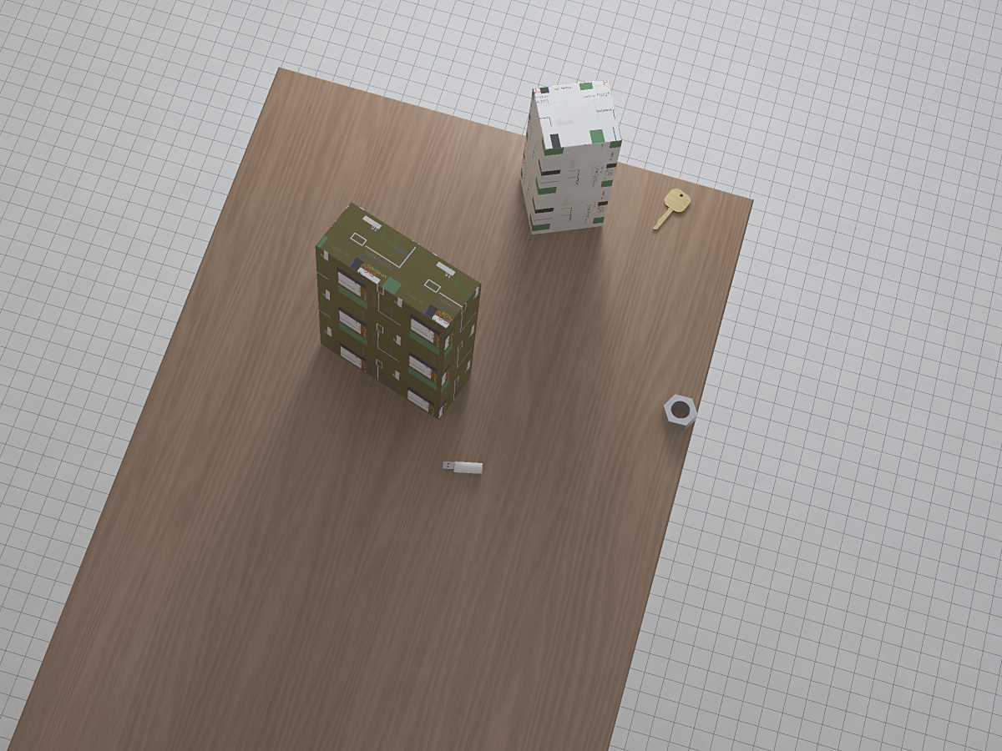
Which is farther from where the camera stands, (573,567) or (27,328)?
(27,328)

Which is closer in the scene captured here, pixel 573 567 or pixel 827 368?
pixel 573 567

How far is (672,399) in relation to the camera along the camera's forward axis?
6.696 feet

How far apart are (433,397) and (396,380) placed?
5.1 cm

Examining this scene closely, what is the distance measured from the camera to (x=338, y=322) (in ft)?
6.492

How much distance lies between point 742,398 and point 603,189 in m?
0.833

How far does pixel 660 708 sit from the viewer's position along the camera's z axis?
2.628 m

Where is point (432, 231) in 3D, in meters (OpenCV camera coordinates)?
(-0.076, -0.158, 2.123)

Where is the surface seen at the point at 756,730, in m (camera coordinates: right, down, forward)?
(0.348, 0.483, 2.624)

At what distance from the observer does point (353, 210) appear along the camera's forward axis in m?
1.872

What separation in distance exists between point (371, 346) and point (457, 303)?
17.0cm

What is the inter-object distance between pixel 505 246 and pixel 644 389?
223 millimetres

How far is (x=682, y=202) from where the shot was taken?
7.068ft

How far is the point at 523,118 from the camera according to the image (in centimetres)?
299.3

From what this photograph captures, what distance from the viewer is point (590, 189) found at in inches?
80.89

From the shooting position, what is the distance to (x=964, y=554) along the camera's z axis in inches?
108.12

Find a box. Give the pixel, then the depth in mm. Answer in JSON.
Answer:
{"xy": [569, 156], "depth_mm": 1982}

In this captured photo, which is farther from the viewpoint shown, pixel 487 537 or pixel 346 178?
pixel 346 178

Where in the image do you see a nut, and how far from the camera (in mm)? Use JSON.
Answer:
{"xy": [682, 404], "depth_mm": 2047}
